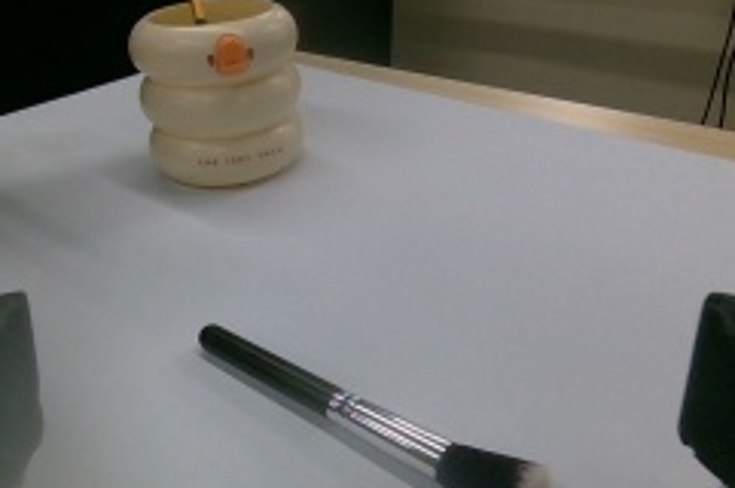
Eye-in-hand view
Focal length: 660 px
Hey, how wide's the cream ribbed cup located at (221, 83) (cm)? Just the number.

9.6

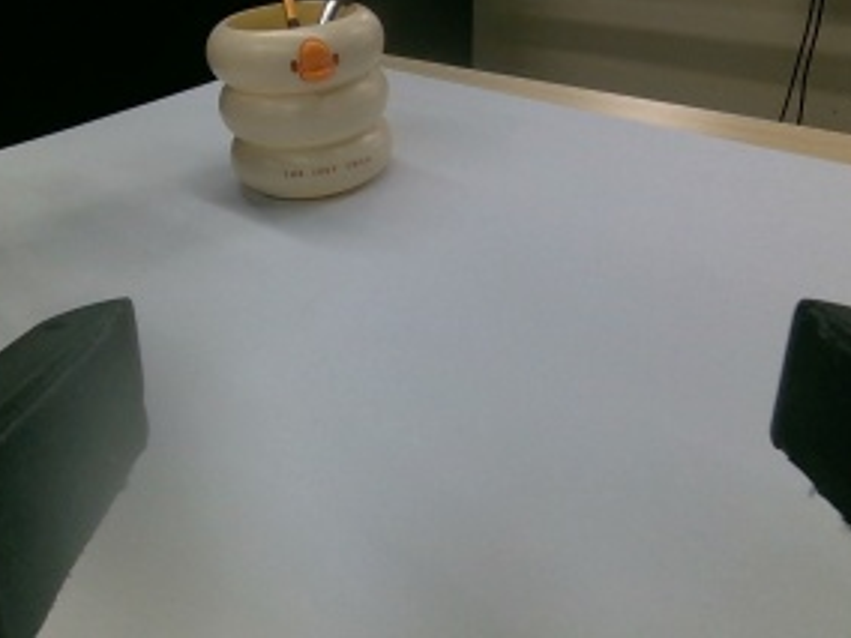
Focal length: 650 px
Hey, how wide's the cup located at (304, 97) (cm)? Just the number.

9.9

